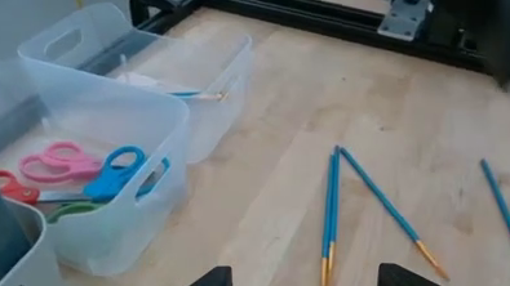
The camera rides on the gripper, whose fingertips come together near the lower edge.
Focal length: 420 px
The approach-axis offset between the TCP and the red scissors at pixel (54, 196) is 24.1 centimetres.
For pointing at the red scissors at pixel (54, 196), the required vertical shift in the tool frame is down.
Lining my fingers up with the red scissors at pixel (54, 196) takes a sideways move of 18.9 centimetres to the left.
